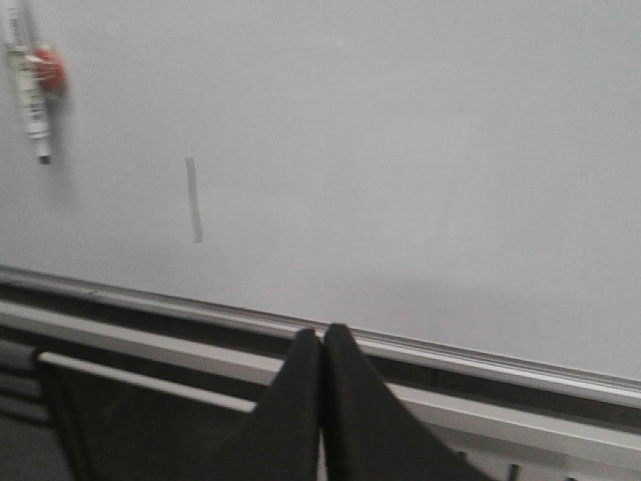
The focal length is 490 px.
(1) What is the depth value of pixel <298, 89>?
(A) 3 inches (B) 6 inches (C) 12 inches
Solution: C
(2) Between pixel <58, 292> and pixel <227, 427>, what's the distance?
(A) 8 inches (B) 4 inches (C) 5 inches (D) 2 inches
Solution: A
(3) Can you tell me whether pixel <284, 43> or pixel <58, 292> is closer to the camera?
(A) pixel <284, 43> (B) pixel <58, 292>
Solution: A
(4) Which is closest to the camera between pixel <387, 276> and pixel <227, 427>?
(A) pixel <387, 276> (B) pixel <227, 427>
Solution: A
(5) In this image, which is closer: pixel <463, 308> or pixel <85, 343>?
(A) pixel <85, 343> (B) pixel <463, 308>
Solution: B
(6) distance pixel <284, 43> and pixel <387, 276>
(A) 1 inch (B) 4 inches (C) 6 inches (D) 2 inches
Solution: C
